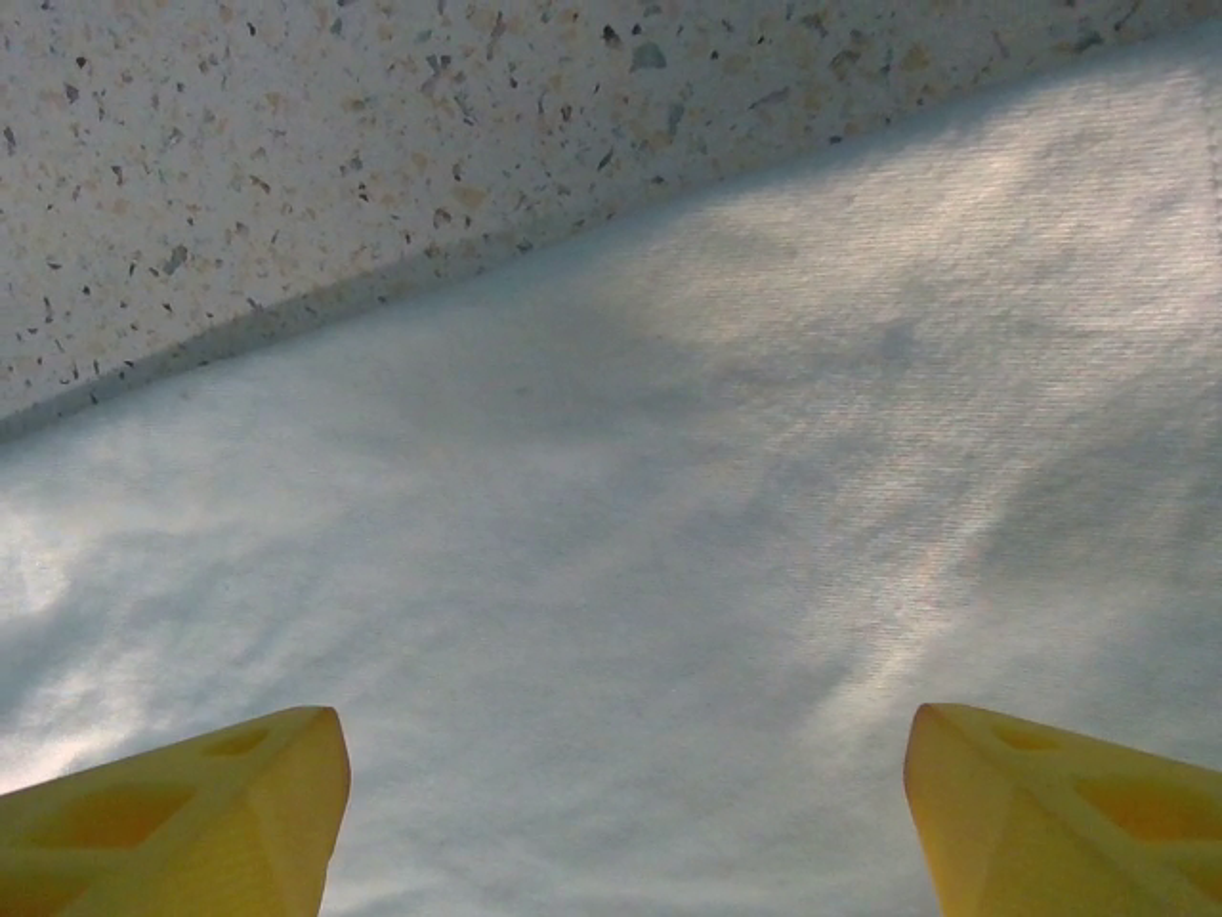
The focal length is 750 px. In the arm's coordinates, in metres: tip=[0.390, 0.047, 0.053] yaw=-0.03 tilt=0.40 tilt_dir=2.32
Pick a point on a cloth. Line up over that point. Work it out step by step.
Cloth: pixel (625, 530)
Spot straight below the gripper: (689, 622)
Gap right in the picture ≈ -0.011 m
Gap up in the picture ≈ 0.016 m
Picture right, in the arm's axes = (cos(yaw), sin(yaw)) = (cos(-0.03), sin(-0.03)) = (1.000, -0.030)
Picture up, in the arm's axes = (-sin(yaw), cos(yaw)) = (0.030, 1.000)
Move = gap right × picture right + gap up × picture up = -0.011 × (1.000, -0.030) + 0.016 × (0.030, 1.000) = (-0.011, 0.016) m
New position = tip + move = (0.390, 0.047) + (-0.011, 0.016) = (0.379, 0.063) m
Length of the move = √((-0.011)² + 0.016²) = 0.019 m
Lined up already (within 0.02 m)? 0.019 < 0.02, so yes
